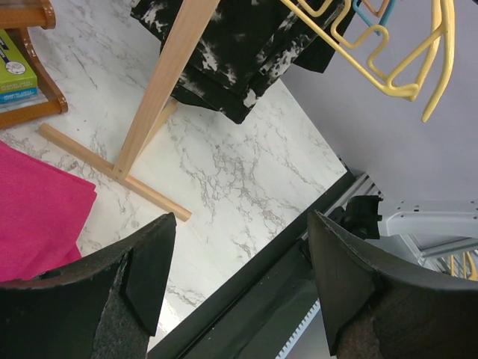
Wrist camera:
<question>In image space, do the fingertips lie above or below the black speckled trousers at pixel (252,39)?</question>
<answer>below</answer>
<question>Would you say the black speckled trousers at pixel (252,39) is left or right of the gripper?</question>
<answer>right</answer>
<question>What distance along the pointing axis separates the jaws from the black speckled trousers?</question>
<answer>approximately 13.2 in</answer>
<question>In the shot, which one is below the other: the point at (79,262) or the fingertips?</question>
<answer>the point at (79,262)</answer>
